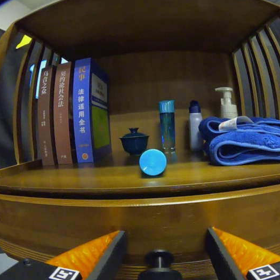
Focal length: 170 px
Q1. I'd like the distance from the camera to the tall blue bottle seen at x=167, y=125. Answer in cm. A rough figure will do.
A1. 41 centimetres

Q2. am i right that the surface at x=88, y=148 is further from camera than the countertop seen at x=96, y=178
(Y/N)
A2. Y

Q3. How far back from the lens is the pump bottle seen at x=227, y=103? Answer in cm. A rough figure will do.
A3. 40 centimetres

Q4. Next, the distance between the surface at x=88, y=148 and the pump bottle seen at x=227, y=103. Answer in cm. A rough figure will do.
A4. 36 centimetres

Q5. Which one's nearer, the dark blue lidded cup seen at x=133, y=141 or the surface at x=230, y=56?
A5. The dark blue lidded cup seen at x=133, y=141

Q6. distance from camera to the surface at x=276, y=107? Answer in cm. A rough figure will do.
A6. 28 centimetres

Q7. How far from the camera would you say the surface at x=65, y=230 is? Answer in cm. A rough figure will do.
A7. 13 centimetres

